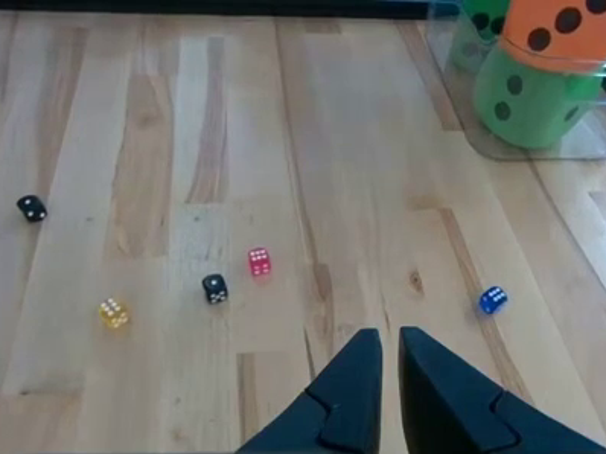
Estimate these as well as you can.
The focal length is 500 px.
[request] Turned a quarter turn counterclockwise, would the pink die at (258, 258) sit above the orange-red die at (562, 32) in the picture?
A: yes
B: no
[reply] B
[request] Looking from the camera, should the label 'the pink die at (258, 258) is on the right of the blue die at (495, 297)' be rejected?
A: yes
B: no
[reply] A
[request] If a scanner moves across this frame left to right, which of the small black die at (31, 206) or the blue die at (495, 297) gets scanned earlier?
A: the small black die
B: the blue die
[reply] A
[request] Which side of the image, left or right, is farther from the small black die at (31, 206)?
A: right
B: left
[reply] A
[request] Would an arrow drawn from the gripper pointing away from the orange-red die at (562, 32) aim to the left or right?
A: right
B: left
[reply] B
